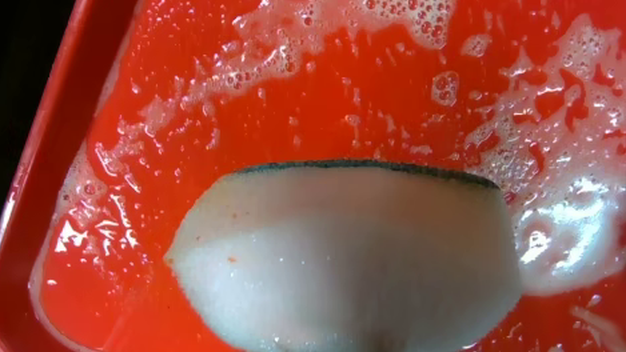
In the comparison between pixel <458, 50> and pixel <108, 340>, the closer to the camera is pixel <458, 50>.
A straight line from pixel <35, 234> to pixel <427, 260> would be 17 cm long.
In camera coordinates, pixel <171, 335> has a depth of 21 cm.
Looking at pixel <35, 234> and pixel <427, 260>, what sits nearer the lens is pixel <427, 260>.
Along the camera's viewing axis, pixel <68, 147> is 17 cm out.
